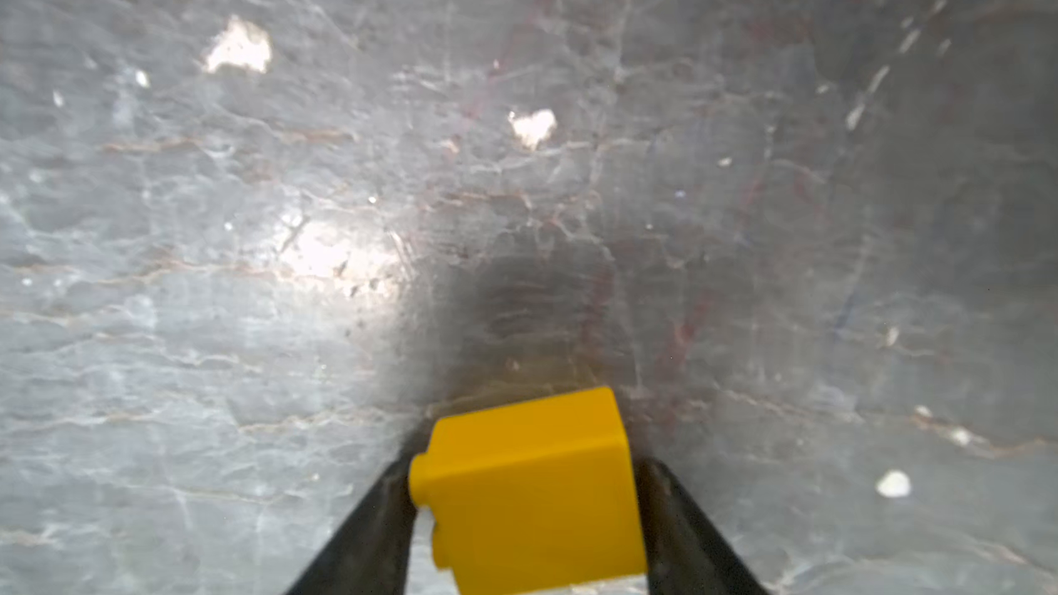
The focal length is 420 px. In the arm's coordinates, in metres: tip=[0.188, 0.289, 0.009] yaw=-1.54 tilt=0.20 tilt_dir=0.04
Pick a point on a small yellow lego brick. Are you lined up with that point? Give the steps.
Small yellow lego brick: at (522, 478)
Where the gripper would land: (533, 480)
Offset right in the image ≈ -0.003 m
Offset up in the image ≈ 0.012 m
Image right, in the arm's axes = (cos(yaw), sin(yaw)) = (cos(-1.54), sin(-1.54)) = (0.031, -1.000)
Image up, in the arm's axes = (-sin(yaw), cos(yaw)) = (1.000, 0.031)
Move = offset right * image right + offset up * image up = -0.003 * (0.031, -1.000) + 0.012 * (1.000, 0.031) = (0.012, 0.003) m
Goal = tip + move = (0.188, 0.289) + (0.012, 0.003) = (0.200, 0.292) m
Length of the move = sqrt(0.012^2 + 0.003^2) = 0.012 m
Lined up (within 0.02 m)? 0.012 < 0.02, so yes
